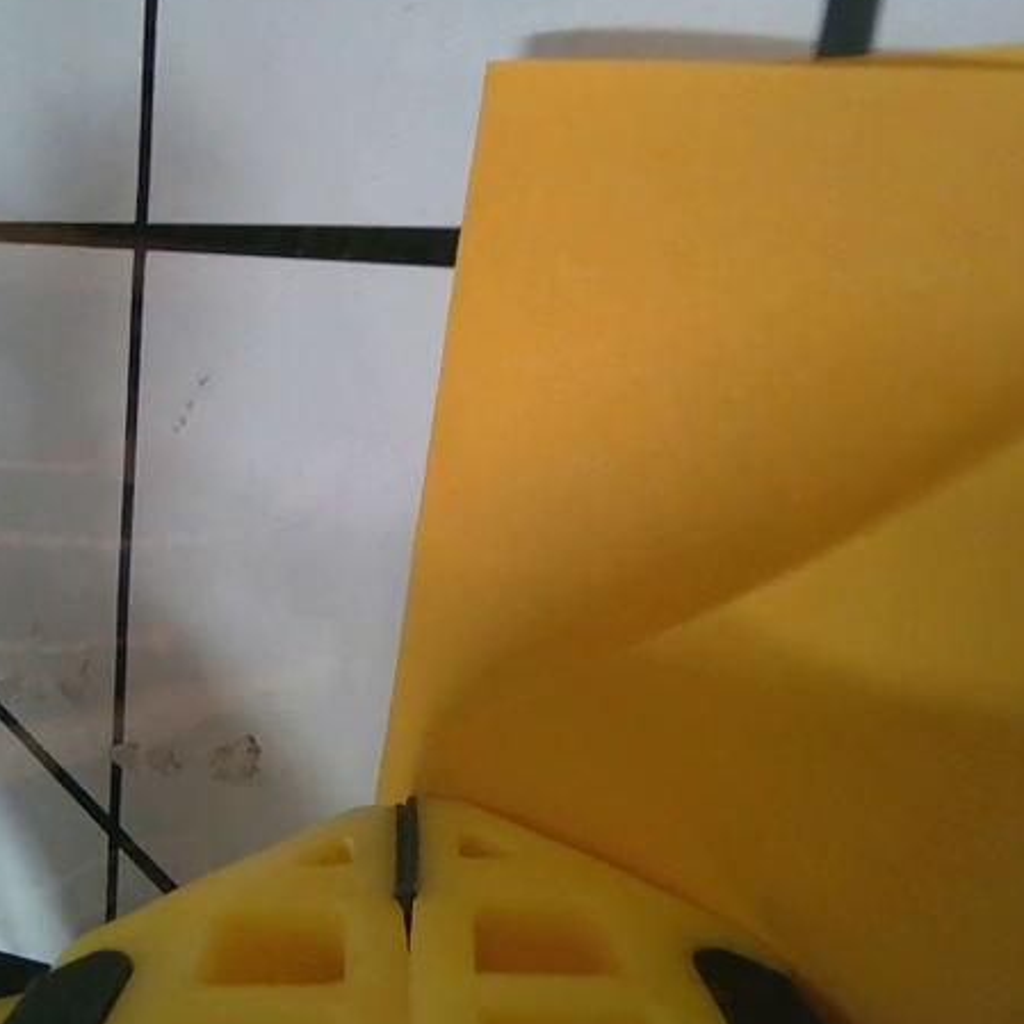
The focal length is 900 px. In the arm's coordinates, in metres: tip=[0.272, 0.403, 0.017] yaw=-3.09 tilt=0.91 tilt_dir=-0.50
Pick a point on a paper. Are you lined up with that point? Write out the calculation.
Paper: at (756, 491)
Spot straight below the gripper: (428, 847)
Gap right in the picture ≈ 0.037 m
Gap up in the picture ≈ 0.037 m
Picture right, in the arm's axes = (cos(yaw), sin(yaw)) = (cos(-3.09), sin(-3.09)) = (-0.999, -0.052)
Picture up, in the arm's axes = (-sin(yaw), cos(yaw)) = (0.052, -0.999)
Move = gap right × picture right + gap up × picture up = 0.037 × (-0.999, -0.052) + 0.037 × (0.052, -0.999) = (-0.035, -0.039) m
Goal = tip + move = (0.272, 0.403) + (-0.035, -0.039) = (0.237, 0.364) m
Distance to move = √((-0.035)² + (-0.039)²) = 0.052 m
Lined up (within 0.02 m)? 0.052 ≥ 0.02, so no
